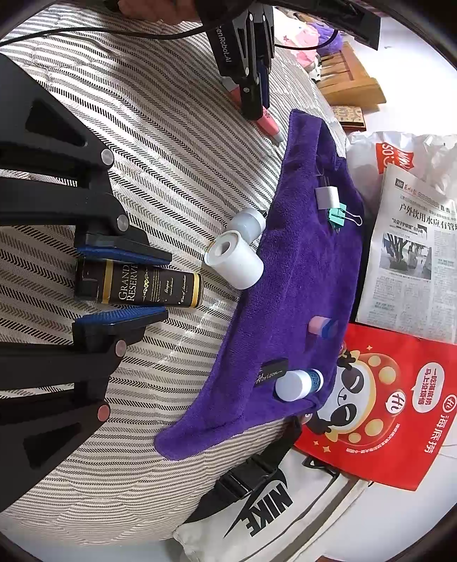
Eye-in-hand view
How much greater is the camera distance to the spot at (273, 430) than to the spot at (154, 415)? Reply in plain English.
Behind the spot at (154, 415), at a greater camera distance, sits the spot at (273, 430), by 5.0 inches.
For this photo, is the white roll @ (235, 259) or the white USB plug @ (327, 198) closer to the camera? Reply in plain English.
Between the white USB plug @ (327, 198) and the white roll @ (235, 259), the nearer to the camera turns out to be the white roll.
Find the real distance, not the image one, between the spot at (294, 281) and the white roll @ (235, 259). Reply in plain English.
The distance separating the spot at (294, 281) and the white roll @ (235, 259) is roughly 4.5 inches.
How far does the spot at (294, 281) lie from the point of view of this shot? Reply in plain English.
The spot at (294, 281) appears at a camera distance of 8.7 inches.
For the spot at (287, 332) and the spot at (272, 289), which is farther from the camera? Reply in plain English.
Of the two, the spot at (287, 332) and the spot at (272, 289), the farther is the spot at (287, 332).
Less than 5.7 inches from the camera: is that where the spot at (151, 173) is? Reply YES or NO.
YES
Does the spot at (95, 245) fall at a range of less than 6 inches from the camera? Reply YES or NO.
YES
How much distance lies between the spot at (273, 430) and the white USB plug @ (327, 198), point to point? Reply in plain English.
The spot at (273, 430) and the white USB plug @ (327, 198) sit about 13.0 inches from each other.
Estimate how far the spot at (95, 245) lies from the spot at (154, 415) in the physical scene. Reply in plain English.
The direct distance between the spot at (154, 415) and the spot at (95, 245) works out to 5.1 inches.
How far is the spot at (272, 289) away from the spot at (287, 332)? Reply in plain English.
The direct distance between the spot at (272, 289) and the spot at (287, 332) works out to 3.7 inches.
